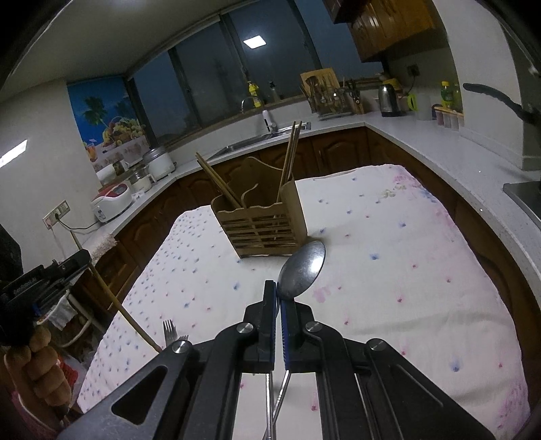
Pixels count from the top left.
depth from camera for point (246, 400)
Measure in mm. 196 millimetres
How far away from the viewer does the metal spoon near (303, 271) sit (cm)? 10.5 centimetres
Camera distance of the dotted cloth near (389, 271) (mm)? 287 millimetres
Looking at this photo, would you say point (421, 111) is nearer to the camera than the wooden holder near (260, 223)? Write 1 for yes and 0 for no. 0
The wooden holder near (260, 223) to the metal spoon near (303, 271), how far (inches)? 10.6 inches
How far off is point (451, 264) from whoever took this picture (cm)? 23.9 centimetres
